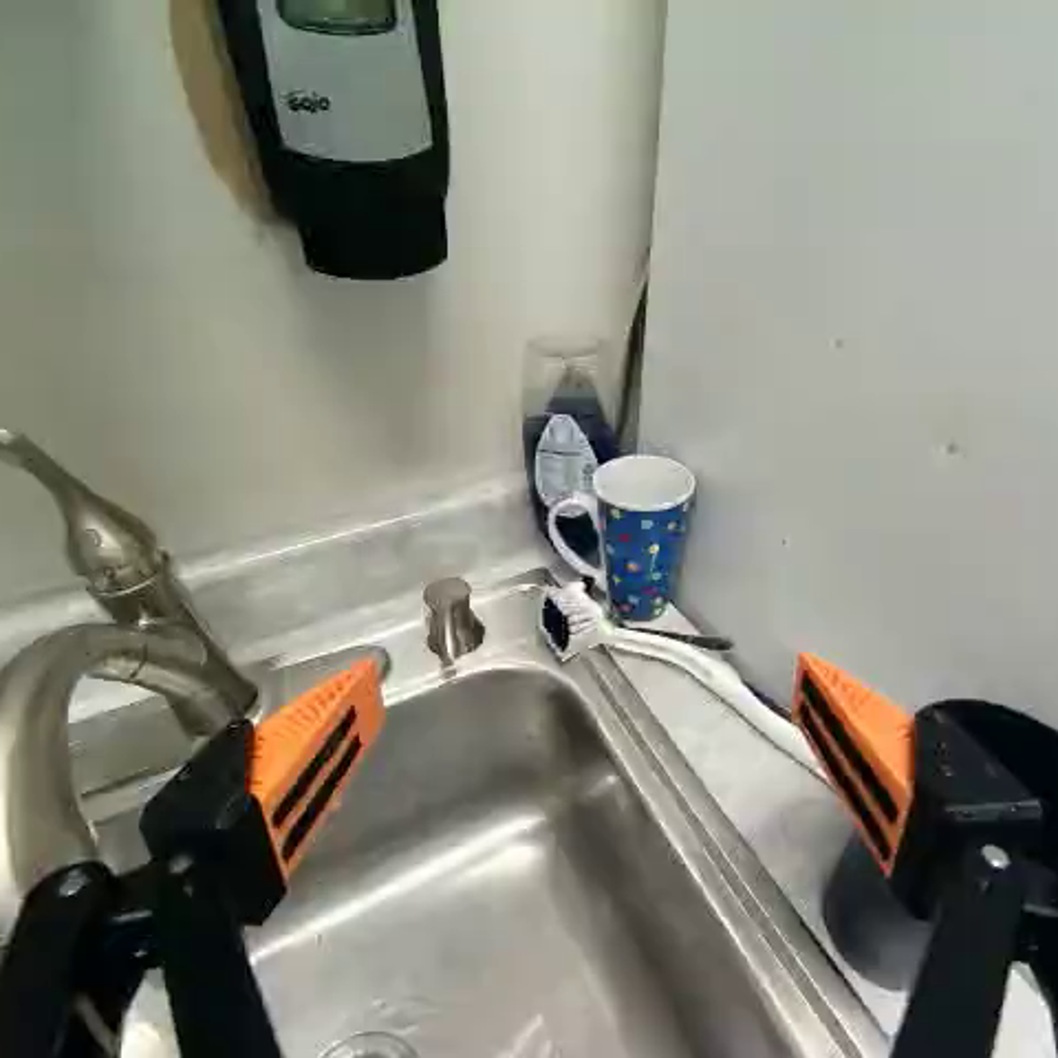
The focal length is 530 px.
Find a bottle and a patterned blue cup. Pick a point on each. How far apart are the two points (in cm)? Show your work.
Bottle: pixel (569, 452), depth ≈ 47.0 cm
Patterned blue cup: pixel (642, 549), depth ≈ 44.4 cm
Difference across the image ≈ 10.7 cm
Depth difference = 47.0 − 44.4 = 2.6 cm
Straight-line distance = √(difference across the image² + depth difference²) = √(10.7² + 2.6²) = 11.0 cm
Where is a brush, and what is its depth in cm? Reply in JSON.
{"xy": [708, 666], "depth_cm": 43.8}
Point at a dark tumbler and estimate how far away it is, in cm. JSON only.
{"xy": [876, 915], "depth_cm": 26.0}
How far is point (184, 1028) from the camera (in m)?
0.077
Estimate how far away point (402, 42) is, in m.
0.262
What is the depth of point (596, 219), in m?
0.444
